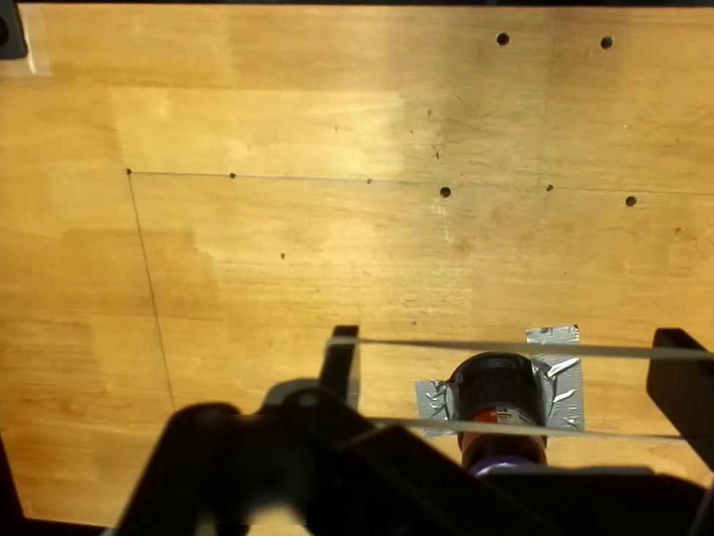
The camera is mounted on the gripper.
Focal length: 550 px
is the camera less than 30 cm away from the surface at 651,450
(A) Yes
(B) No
B
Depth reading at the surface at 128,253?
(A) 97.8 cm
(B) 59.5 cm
B
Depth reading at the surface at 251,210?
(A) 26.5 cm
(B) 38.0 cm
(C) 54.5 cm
C
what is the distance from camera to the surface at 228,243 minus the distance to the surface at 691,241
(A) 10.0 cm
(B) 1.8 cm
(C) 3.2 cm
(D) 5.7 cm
A
